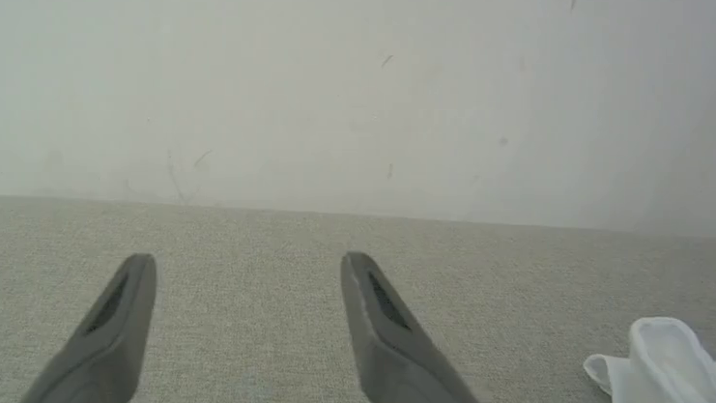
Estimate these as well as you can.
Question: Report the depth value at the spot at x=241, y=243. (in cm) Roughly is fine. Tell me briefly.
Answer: I'd say 37 centimetres.

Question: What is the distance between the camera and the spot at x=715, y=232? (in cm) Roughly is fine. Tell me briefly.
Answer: Somewhere near 72 centimetres.

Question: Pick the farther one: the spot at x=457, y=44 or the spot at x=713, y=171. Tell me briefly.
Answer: The spot at x=713, y=171, by depth.

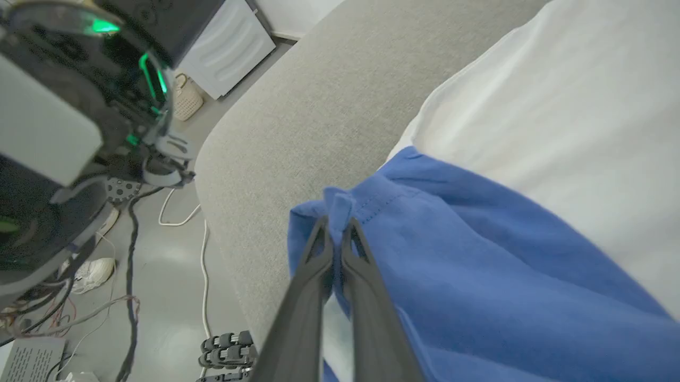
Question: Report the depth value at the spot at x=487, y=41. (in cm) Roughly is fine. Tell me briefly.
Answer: I'd say 21 centimetres.

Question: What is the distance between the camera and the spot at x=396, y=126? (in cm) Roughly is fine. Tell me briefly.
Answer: Somewhere near 20 centimetres.

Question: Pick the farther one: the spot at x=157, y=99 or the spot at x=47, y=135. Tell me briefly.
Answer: The spot at x=157, y=99, by depth.

